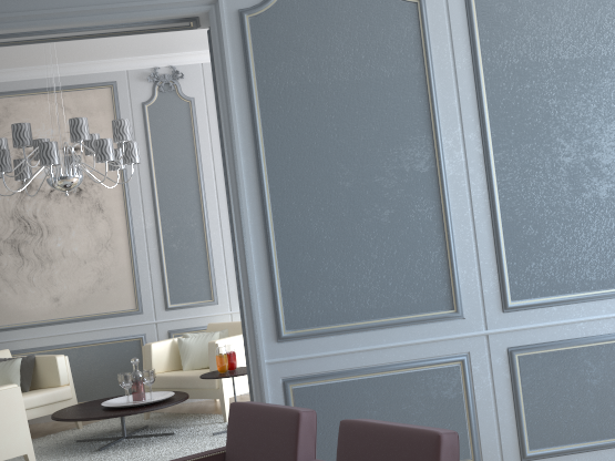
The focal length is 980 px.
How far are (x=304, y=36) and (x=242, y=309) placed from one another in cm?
122

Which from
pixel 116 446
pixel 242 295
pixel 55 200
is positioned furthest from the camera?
pixel 55 200

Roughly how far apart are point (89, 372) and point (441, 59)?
14.9 feet

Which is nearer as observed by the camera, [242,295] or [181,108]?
[242,295]

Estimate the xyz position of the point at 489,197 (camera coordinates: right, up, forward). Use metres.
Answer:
(0.81, 0.15, 4.32)

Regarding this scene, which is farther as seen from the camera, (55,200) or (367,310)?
(55,200)

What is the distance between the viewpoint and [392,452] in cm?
265

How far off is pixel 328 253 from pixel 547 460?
134 centimetres

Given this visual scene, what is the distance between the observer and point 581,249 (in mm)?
4342

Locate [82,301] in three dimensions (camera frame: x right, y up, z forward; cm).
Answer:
(-175, -56, 777)

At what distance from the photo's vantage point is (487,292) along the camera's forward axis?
431cm

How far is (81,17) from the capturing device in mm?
4213

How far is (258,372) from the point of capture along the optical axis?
4244mm

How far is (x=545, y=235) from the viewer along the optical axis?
14.2 ft

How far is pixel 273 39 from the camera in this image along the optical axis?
426 centimetres

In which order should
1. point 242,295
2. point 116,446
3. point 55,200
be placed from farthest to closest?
1. point 55,200
2. point 116,446
3. point 242,295

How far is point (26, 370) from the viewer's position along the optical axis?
7.18 m

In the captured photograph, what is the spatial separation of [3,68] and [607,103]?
497cm

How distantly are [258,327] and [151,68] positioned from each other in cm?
413

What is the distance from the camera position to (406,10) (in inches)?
169

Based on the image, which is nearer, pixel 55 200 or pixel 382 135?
pixel 382 135

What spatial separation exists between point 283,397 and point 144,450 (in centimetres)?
209

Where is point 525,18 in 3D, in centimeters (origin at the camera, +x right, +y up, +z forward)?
(98, 95, 434)
